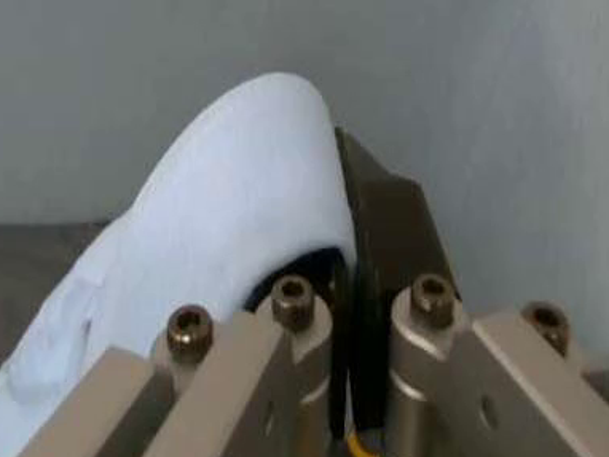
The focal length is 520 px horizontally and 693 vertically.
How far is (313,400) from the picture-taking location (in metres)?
0.094

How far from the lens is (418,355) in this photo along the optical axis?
89mm

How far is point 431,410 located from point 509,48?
49.8 centimetres

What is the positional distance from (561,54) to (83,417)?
50.3cm

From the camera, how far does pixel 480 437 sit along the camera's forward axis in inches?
3.17

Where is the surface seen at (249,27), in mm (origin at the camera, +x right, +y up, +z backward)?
(-58, 156, -524)

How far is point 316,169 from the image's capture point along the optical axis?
0.119 metres

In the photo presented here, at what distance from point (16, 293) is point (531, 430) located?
2.150 ft

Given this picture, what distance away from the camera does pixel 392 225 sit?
109 mm

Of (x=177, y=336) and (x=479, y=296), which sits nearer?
(x=177, y=336)

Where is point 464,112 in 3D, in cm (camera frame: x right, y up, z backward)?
(18.3, 10.1, -59.7)

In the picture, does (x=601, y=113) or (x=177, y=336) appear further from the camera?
(x=601, y=113)

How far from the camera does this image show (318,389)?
9.5cm

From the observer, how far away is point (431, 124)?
2.054 ft

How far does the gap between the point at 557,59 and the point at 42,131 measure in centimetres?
55.4

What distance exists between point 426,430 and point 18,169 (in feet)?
2.161

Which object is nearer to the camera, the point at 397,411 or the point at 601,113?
the point at 397,411

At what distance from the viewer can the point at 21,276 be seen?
0.619 metres

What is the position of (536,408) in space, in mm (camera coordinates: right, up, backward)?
(29, -17, -68)

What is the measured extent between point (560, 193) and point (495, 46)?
140mm

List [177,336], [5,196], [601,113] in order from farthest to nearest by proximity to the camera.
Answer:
1. [5,196]
2. [601,113]
3. [177,336]

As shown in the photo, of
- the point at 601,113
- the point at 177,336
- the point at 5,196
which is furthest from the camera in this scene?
the point at 5,196

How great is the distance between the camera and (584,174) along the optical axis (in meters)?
0.454
